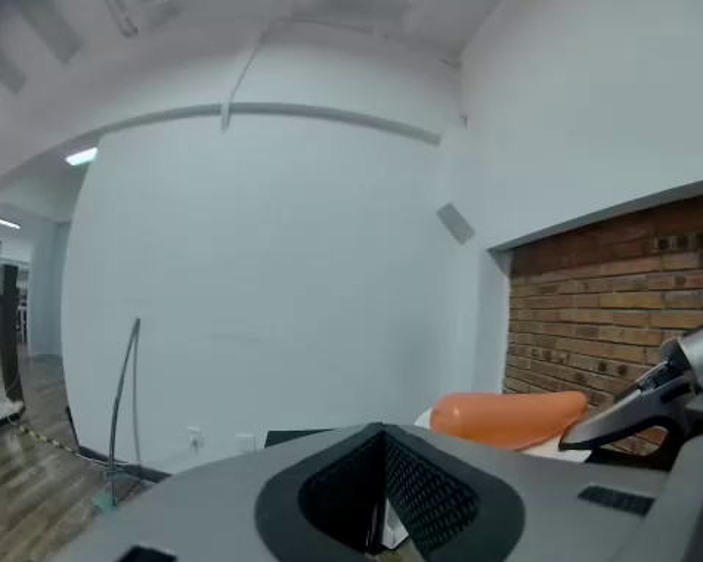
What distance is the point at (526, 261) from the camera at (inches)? ~34.8 inches
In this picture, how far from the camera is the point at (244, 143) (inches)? ~41.7 inches
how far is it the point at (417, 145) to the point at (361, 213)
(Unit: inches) ~22.8 inches
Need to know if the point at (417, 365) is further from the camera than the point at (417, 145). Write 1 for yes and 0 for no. 0
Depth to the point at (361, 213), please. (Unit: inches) ~42.8 inches
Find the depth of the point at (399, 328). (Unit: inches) ~40.8 inches
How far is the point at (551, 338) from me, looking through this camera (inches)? ~27.0 inches
